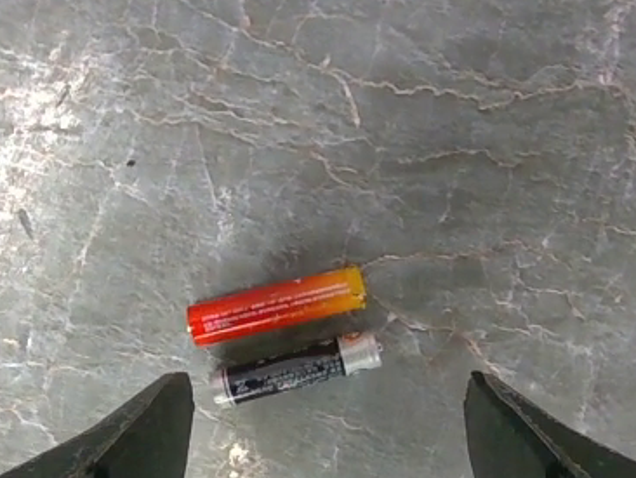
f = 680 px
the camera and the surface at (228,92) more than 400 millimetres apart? no
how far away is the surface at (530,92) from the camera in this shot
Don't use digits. one hundred sixty-seven millimetres
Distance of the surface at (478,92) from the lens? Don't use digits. one hundred sixty-six millimetres
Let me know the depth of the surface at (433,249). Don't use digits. one hundred seventy-one millimetres
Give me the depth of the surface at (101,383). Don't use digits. one hundred seventy millimetres
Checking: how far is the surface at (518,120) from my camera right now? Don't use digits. one hundred sixty-eight millimetres
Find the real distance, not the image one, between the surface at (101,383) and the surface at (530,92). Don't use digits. one hundred twenty-eight millimetres
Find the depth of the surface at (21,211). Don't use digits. one hundred sixty-three millimetres
